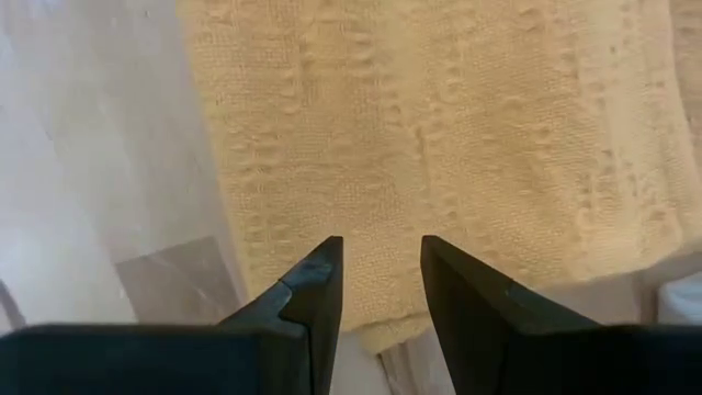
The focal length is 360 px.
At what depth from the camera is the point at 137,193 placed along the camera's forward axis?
136 mm

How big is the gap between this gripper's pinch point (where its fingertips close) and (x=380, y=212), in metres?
0.034

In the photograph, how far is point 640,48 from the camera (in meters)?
0.137

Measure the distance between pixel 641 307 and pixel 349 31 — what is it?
0.577 feet

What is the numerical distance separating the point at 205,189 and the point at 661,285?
204 mm

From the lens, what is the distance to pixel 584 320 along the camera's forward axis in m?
0.060

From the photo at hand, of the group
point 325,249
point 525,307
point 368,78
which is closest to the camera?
point 525,307

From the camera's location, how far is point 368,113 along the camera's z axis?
0.133m

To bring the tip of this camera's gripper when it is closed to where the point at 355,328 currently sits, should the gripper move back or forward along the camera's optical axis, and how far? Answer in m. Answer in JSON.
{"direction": "forward", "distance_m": 0.037}

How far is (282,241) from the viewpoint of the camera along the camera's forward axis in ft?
0.457

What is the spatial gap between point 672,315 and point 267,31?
20.9 cm

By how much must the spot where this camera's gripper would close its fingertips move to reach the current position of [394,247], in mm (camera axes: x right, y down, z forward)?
(6, 1, 33)

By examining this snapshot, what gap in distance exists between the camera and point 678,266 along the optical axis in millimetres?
159

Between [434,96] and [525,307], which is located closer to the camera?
[525,307]

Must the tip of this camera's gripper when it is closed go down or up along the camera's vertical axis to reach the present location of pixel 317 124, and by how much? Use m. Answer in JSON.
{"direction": "up", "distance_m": 0.046}

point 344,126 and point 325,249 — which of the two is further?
point 344,126

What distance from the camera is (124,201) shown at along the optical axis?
13.7 centimetres

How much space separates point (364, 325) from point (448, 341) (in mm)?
65

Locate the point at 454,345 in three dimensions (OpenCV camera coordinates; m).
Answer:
(0.024, 0.034, 0.083)

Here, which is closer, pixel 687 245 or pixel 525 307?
pixel 525 307

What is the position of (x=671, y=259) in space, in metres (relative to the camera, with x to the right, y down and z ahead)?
(0.144, 0.027, 0.158)

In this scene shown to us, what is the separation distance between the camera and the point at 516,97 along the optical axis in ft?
0.447

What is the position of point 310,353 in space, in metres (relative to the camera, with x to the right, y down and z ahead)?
(-0.007, 0.026, 0.060)

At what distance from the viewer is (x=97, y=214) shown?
13.7 cm

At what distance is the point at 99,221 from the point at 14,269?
0.039m

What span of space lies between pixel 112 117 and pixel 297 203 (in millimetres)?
76

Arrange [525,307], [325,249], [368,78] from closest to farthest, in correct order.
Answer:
[525,307] → [325,249] → [368,78]
